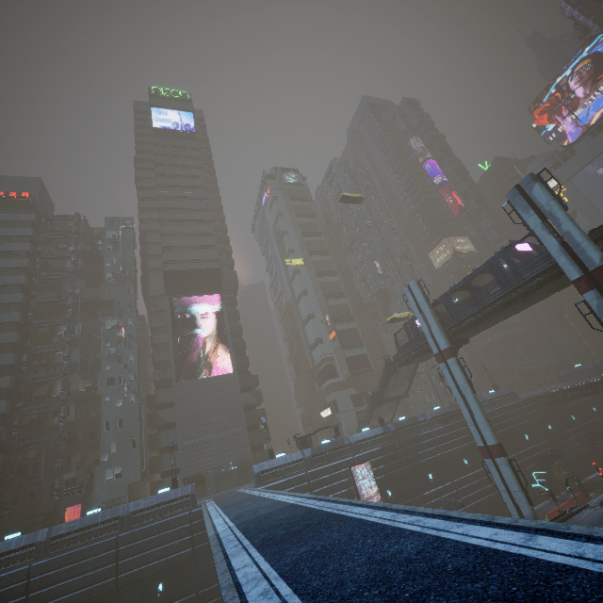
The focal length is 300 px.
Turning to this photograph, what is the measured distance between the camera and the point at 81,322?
4578cm

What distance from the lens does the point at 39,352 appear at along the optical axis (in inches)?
1592

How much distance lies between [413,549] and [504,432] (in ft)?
158

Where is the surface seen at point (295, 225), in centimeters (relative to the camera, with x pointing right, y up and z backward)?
(-156, 1935, -7694)

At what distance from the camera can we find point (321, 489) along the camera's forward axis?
107 ft

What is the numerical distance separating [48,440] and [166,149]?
55.2m

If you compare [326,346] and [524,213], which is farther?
[326,346]

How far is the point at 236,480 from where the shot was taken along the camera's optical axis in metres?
40.3

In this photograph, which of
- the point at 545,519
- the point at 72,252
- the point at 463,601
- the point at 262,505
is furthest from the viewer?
the point at 72,252

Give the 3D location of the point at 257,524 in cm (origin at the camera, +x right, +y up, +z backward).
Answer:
(-173, -881, -1192)

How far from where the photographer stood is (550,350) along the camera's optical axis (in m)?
74.2

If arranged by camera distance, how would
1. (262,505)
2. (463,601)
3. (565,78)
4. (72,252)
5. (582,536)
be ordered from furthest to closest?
(565,78) → (72,252) → (262,505) → (582,536) → (463,601)

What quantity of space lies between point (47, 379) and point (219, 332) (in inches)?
1321

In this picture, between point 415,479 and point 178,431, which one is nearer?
point 415,479

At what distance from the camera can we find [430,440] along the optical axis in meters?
38.9

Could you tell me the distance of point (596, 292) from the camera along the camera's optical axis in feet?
62.0

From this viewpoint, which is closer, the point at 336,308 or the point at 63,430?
the point at 63,430

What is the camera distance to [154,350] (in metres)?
48.6

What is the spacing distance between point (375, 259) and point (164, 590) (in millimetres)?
68019

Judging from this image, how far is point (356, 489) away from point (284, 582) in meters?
32.0

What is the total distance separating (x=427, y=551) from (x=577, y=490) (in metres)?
52.8

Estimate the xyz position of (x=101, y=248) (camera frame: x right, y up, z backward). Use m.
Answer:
(-34.86, 9.27, -52.50)

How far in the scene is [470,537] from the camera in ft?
17.3
